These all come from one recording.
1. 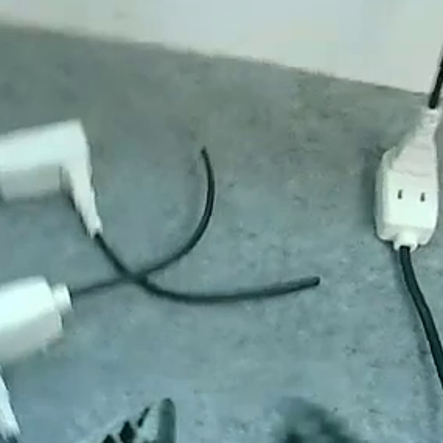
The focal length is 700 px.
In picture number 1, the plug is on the right.
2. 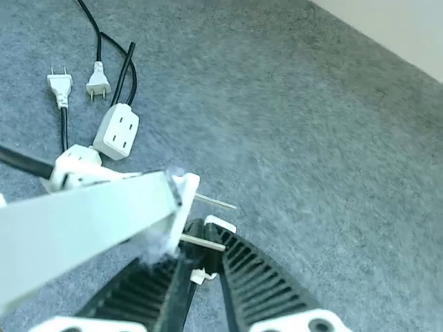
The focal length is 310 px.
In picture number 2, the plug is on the left.
